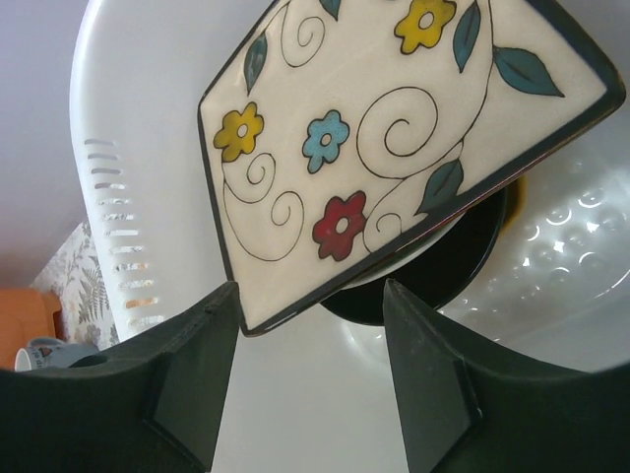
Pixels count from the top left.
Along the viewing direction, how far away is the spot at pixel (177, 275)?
9.5 inches.
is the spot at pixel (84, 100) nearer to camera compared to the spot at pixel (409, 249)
Nope.
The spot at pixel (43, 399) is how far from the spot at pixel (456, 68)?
7.5 inches.
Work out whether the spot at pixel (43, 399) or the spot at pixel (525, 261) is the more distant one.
The spot at pixel (525, 261).
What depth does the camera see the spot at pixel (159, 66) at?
10.9 inches.
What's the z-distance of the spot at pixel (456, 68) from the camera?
6.9 inches.
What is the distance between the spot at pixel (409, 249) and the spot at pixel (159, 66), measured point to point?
8.9 inches.
